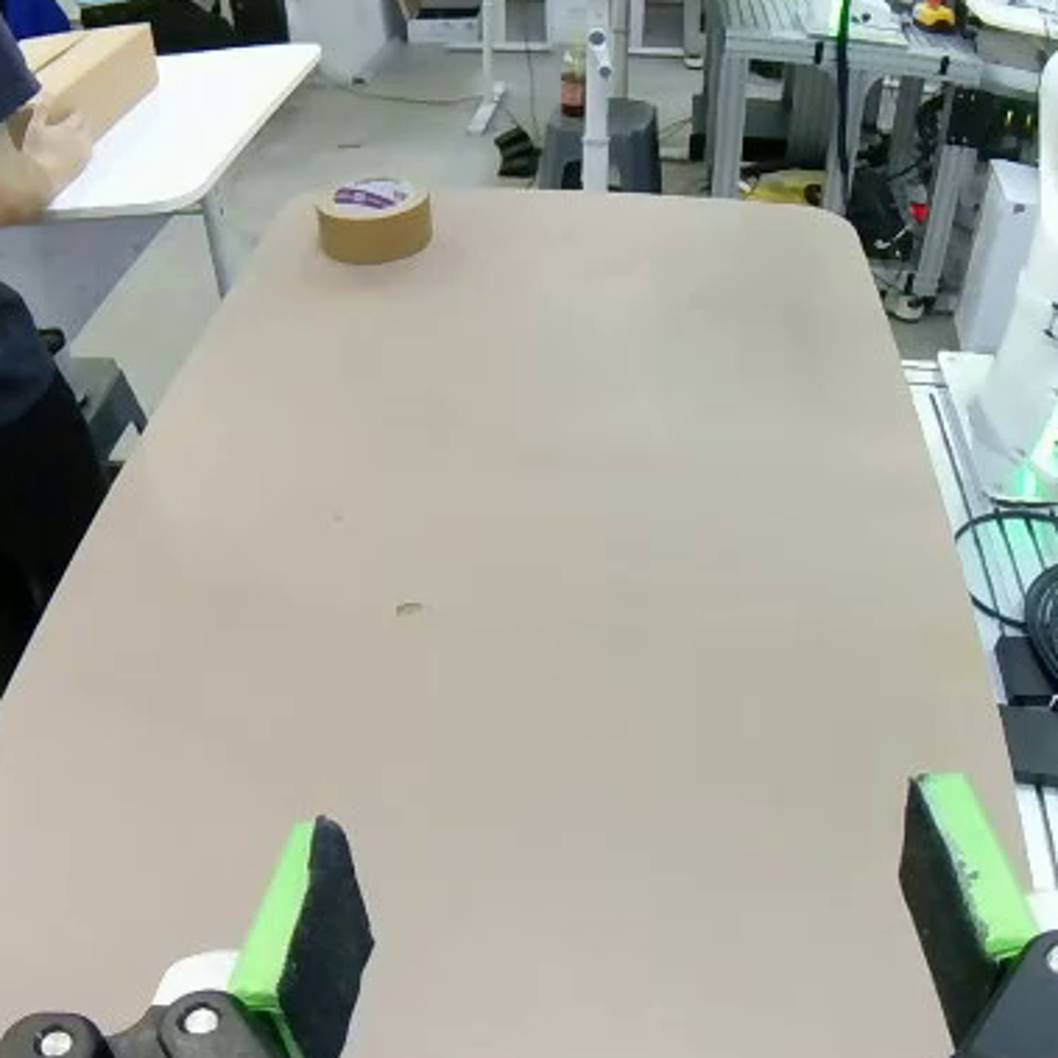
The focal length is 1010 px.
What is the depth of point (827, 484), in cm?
69.2
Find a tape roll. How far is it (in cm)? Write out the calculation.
Position in the image: (378, 216)
Endpoints: (318, 226), (432, 216)
Size in pixels = sqrt((432 - 318)^2 + (226 - 216)^2) = 114 px
Actual size ≈ 10.7 cm
Distance = focal length * actual size / size in pixels = 1010 * 10.7 / 114 = 94.8 cm
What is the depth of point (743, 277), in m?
0.896
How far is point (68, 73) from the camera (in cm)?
118.5
